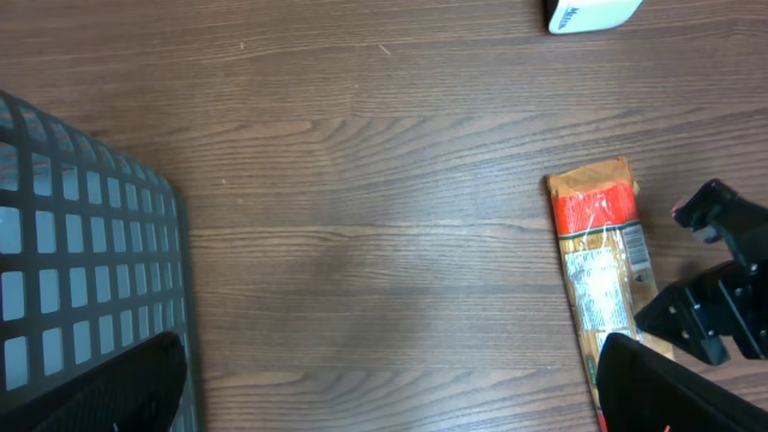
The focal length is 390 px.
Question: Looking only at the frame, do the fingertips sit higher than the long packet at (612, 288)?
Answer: no

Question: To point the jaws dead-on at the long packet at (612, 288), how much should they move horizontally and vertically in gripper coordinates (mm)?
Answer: 234 mm to the right, then 168 mm down

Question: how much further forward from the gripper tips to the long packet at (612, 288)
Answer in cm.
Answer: 25.5 cm

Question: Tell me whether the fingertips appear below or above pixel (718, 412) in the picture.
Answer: above

